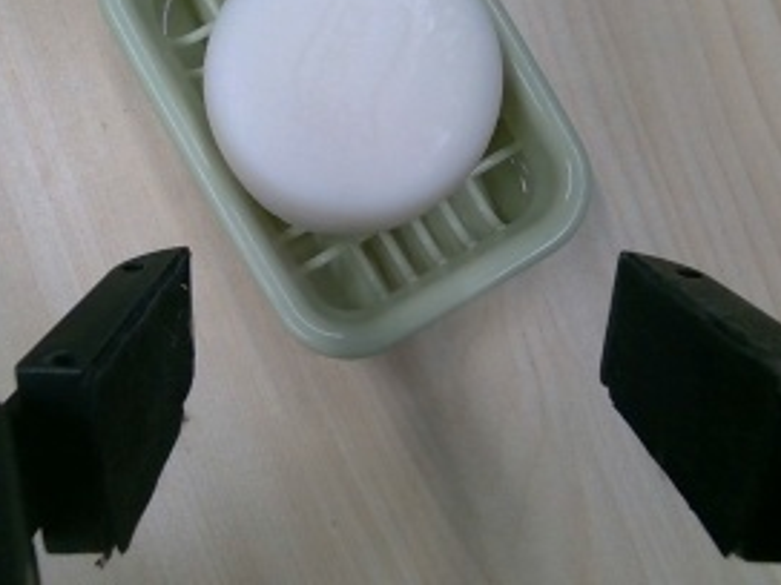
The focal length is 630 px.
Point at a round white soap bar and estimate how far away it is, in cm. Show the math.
Location: (354, 70)
Endpoints: (205, 80), (501, 80)
Apparent size = 501 - 205 = 296 px
True size: about 6.2 cm
Depth = focal length * true size / apparent size = 630 * 6.2 / 296 = 13.2 cm
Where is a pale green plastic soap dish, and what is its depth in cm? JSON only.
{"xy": [357, 291], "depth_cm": 16.5}
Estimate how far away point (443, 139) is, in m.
0.129
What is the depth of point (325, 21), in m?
0.129
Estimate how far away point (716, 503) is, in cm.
7.3
